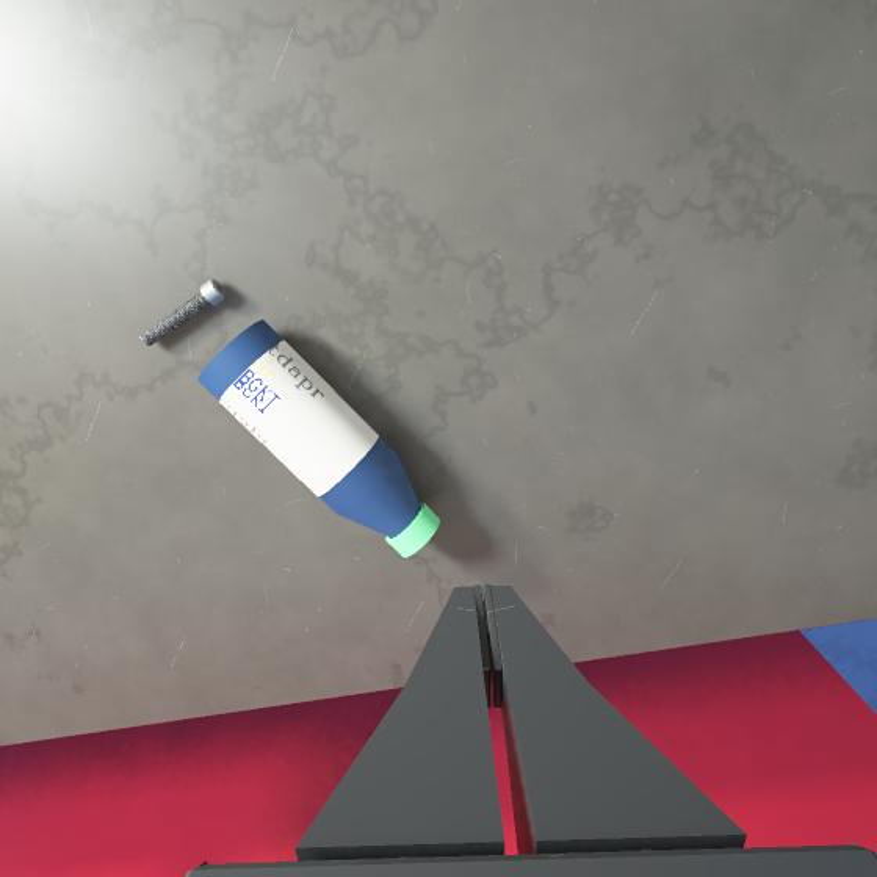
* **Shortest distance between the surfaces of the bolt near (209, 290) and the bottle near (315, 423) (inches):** 0.9
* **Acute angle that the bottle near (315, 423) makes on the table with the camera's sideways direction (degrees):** 47
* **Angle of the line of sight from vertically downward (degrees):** 16
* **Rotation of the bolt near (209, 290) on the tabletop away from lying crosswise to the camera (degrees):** 33
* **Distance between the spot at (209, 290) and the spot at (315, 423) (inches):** 3.7
